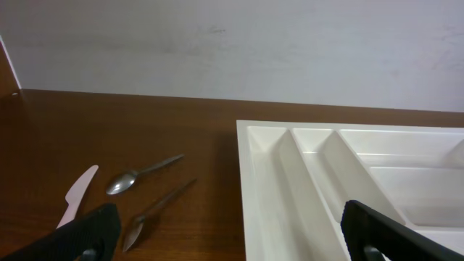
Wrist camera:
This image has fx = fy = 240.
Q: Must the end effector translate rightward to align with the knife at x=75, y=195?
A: no
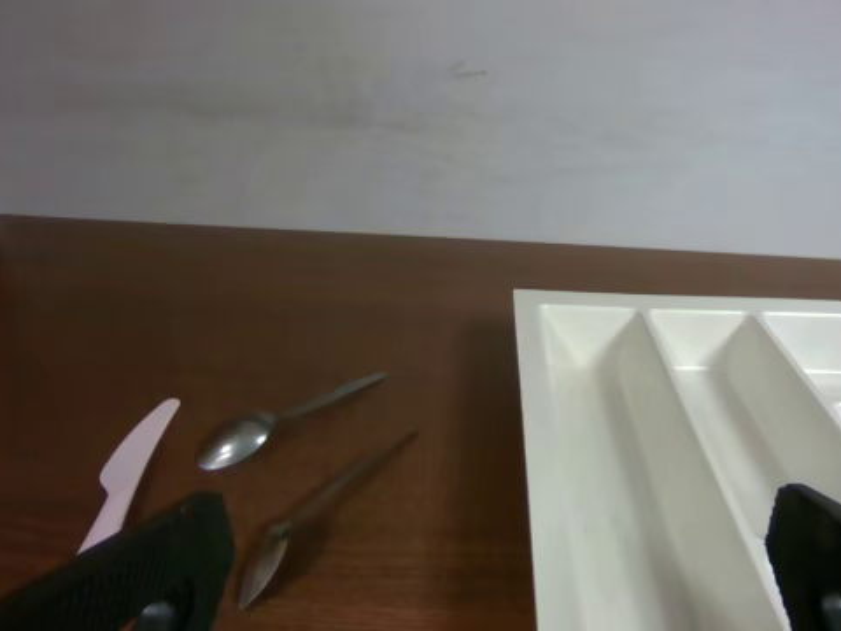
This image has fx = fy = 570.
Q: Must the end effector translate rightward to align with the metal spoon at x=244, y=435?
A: no
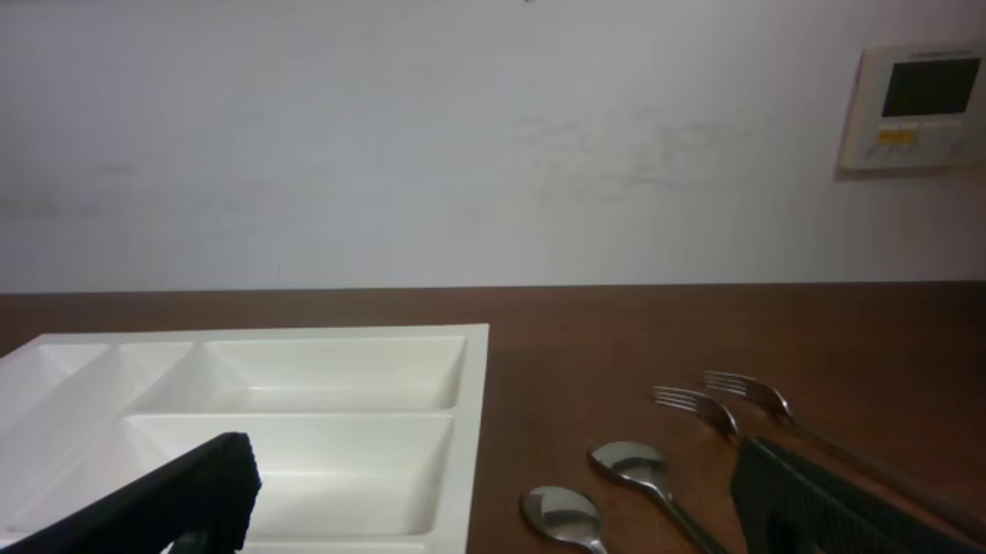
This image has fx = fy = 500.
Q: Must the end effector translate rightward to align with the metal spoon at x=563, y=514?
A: yes
